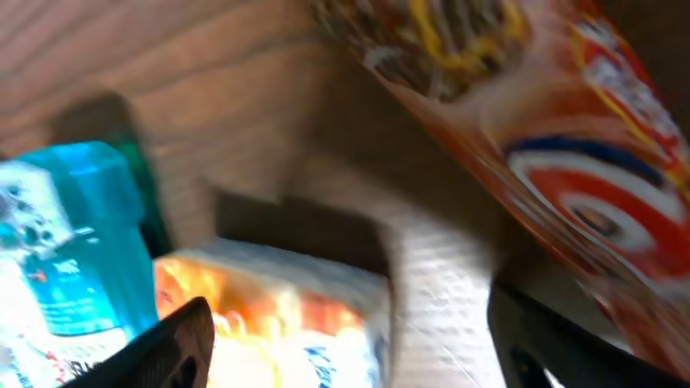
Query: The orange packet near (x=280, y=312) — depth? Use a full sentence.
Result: The z-distance from the camera to the orange packet near (x=280, y=312) is 9 cm.
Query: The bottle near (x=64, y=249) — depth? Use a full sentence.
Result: The z-distance from the camera to the bottle near (x=64, y=249) is 12 cm.
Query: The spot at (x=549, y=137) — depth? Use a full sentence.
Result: The z-distance from the camera to the spot at (x=549, y=137) is 6 cm.
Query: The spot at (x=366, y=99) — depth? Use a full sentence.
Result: The z-distance from the camera to the spot at (x=366, y=99) is 9 cm.
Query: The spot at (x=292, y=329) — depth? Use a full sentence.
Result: The z-distance from the camera to the spot at (x=292, y=329) is 9 cm.
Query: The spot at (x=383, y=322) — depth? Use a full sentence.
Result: The z-distance from the camera to the spot at (x=383, y=322) is 10 cm.
